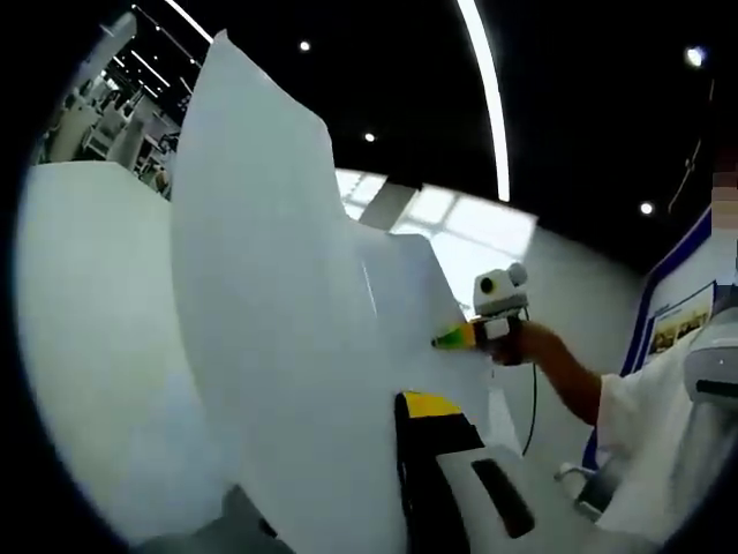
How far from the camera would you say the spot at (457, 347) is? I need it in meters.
roughly 0.264 meters

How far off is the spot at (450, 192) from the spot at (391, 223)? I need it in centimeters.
roughly 95.3 centimeters

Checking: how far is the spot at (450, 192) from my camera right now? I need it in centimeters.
roughly 322.4 centimeters

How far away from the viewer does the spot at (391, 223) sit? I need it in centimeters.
roughly 337.3 centimeters

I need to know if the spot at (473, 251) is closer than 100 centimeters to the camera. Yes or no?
no

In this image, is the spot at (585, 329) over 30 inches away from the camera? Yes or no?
yes

